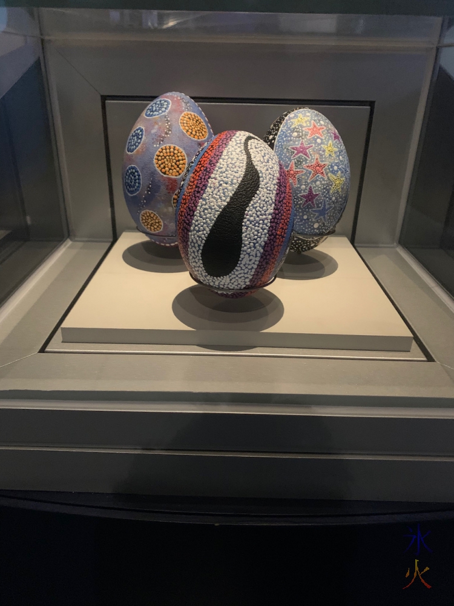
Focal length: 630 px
Prompt: How far is point column 17, row 406 from where the picture was taken? Tell me briefly.
Response: Around 0.436 m.

Prompt: depth of the egg with orange dot circles near column 161, row 161
Tell me briefly.
Response: Maybe 0.537 m.

Prompt: What distance is point column 399, row 95 from the camera at? Tell me briefly.
Response: Looks like 0.607 m.

Prompt: Estimate the camera's range to the white display platform. Tell me briefly.
Response: Approximately 0.503 m.

Prompt: camera to the egg with black teardrop design near column 234, row 214 distance pls
Tell me briefly.
Response: Maybe 0.443 m.

Prompt: I need the actual distance from point column 17, row 406 to the white display platform near column 257, row 319, not the on-screen one. Tell me briefly.
Response: It comes to 0.192 m.

Prompt: please estimate depth for point column 144, row 453
Tell me briefly.
Response: Approximately 0.446 m.

